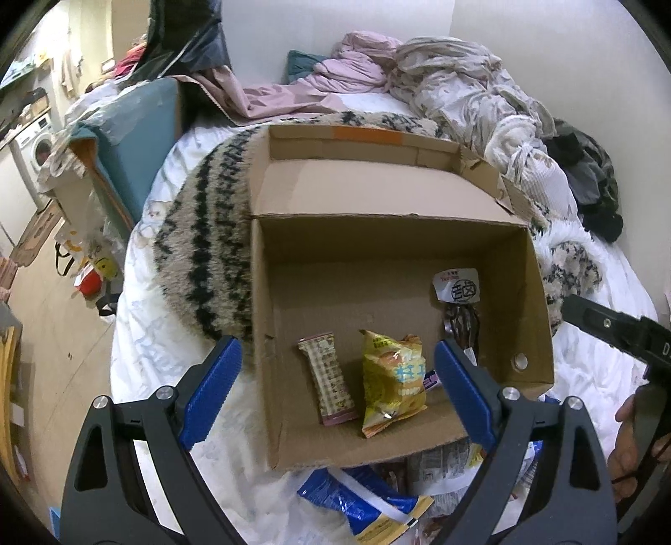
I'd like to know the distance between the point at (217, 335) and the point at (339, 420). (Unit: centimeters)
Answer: 14.7 centimeters
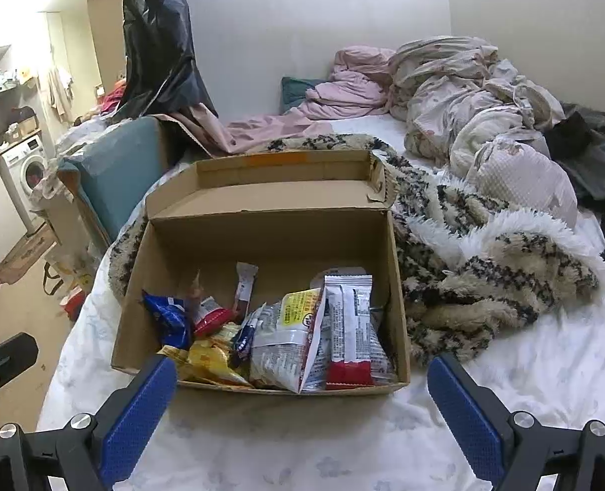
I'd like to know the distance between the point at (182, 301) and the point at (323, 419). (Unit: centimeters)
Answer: 23.1 centimeters
